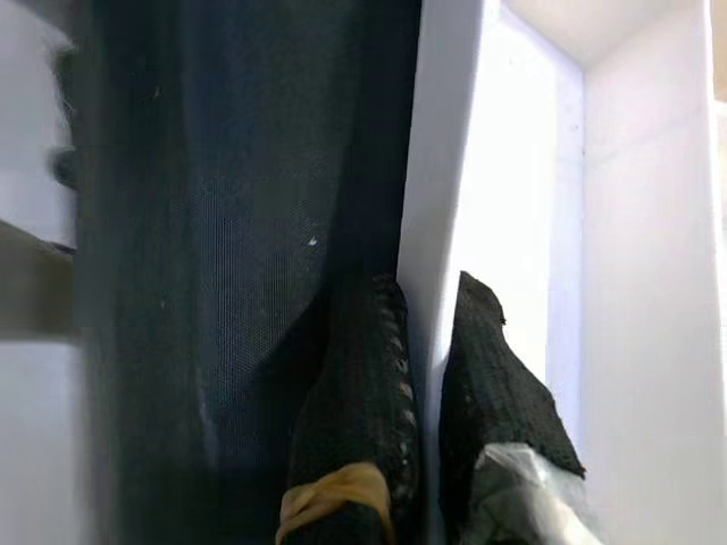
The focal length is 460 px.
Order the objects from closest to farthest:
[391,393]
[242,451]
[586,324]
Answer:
[391,393] → [242,451] → [586,324]

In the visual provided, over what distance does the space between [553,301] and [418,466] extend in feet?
0.447

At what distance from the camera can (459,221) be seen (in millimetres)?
74

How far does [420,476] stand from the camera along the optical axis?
0.064 m

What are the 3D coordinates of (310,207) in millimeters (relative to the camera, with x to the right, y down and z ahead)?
(-12, -13, 103)

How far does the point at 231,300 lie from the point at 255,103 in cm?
4.4

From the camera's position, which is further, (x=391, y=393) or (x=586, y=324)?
(x=586, y=324)

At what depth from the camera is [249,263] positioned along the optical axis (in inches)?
3.73

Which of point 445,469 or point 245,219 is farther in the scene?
point 245,219

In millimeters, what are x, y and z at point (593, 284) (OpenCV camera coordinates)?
(93, 7, 189)

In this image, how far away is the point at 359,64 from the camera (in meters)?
0.112

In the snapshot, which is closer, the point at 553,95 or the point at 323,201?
the point at 323,201

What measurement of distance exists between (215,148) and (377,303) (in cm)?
5.2

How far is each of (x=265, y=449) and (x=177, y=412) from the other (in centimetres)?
1.9

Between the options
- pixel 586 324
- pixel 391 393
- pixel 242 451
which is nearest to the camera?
pixel 391 393

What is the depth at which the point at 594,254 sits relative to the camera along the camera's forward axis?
0.629ft

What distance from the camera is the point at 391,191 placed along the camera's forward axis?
10.3 centimetres

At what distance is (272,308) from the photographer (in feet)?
0.309

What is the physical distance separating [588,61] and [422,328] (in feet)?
0.661

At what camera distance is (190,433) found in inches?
3.56

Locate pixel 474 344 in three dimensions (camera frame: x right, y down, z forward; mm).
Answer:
(15, 11, 65)

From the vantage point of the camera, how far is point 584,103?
208 mm

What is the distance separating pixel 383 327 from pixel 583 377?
14.3 centimetres
